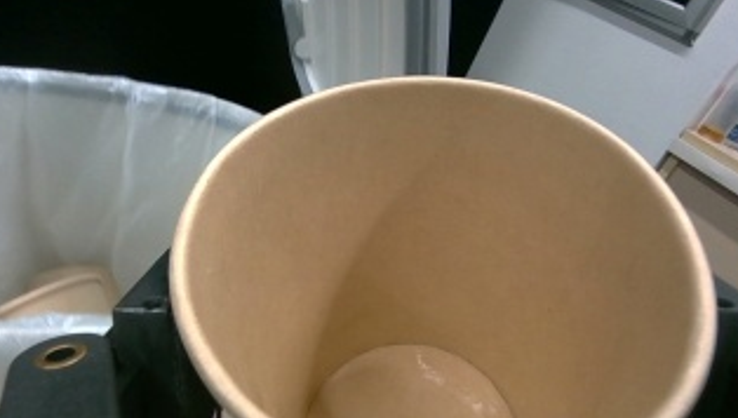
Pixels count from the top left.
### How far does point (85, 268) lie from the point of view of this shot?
0.341 meters.

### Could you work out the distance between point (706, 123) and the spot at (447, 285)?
1.451 meters.

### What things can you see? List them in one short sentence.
I can see a tan paper cup between black gripper parts, a bin with a whitish plastic liner and a tan item inside, and a pale wall.

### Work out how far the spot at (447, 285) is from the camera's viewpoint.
0.140 meters.

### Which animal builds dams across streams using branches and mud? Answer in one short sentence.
Beavers build dams across streams using branches and mud.

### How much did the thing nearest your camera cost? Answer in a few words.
Can't tell from the photo.

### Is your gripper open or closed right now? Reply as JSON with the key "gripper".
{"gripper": "open"}

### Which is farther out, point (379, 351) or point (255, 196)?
Point (379, 351).

